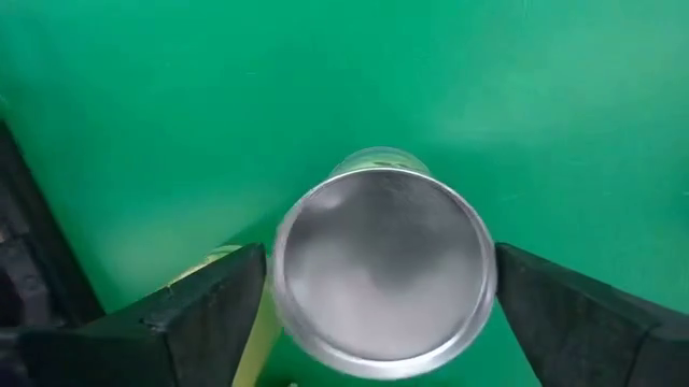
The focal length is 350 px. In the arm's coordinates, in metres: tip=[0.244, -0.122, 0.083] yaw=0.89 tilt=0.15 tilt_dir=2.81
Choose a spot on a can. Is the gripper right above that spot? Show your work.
Can: at (383, 247)
Spot straight below the gripper: (379, 257)
Offset right in the image ≈ 0.001 m
Offset up in the image ≈ 0.003 m
Image right, in the arm's axes = (cos(yaw), sin(yaw)) = (cos(0.89), sin(0.89)) = (0.629, 0.777)
Image up, in the arm's axes = (-sin(yaw), cos(yaw)) = (-0.777, 0.629)
Move = offset right × image right + offset up × image up = 0.001 × (0.629, 0.777) + 0.003 × (-0.777, 0.629) = (-0.002, 0.003) m
Goal = tip + move = (0.244, -0.122) + (-0.002, 0.003) = (0.242, -0.119) m
Distance to move = √((-0.002)² + 0.003²) = 0.004 m
Lined up (within 0.02 m)? 0.004 < 0.02, so yes
